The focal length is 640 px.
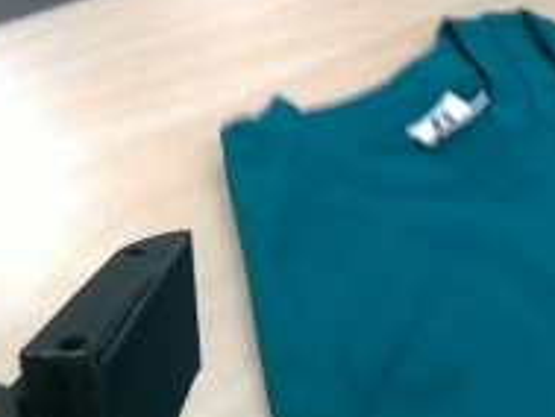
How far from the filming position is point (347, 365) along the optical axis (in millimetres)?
188

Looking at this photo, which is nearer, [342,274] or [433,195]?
[342,274]

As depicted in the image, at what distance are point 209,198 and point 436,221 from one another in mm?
85

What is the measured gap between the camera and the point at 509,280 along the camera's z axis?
0.680 feet

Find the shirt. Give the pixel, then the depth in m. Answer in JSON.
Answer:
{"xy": [544, 239], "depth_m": 0.218}

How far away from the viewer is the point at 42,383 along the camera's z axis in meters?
0.070

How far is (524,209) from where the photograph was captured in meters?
0.228

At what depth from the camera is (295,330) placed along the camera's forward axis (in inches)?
7.73

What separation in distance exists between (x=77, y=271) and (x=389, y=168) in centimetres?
11.8

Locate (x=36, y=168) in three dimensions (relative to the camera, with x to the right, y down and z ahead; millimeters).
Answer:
(-93, -15, 261)

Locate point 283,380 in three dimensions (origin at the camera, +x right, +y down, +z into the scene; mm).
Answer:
(2, 50, 185)

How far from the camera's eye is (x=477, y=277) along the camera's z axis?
208mm

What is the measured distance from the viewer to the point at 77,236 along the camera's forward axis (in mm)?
235

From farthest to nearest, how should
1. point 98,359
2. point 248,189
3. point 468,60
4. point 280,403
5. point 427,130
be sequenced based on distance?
point 468,60, point 427,130, point 248,189, point 280,403, point 98,359

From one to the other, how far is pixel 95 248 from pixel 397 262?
0.347ft

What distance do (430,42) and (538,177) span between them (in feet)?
0.353

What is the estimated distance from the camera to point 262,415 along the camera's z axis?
0.604ft

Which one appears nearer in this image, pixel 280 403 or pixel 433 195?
pixel 280 403
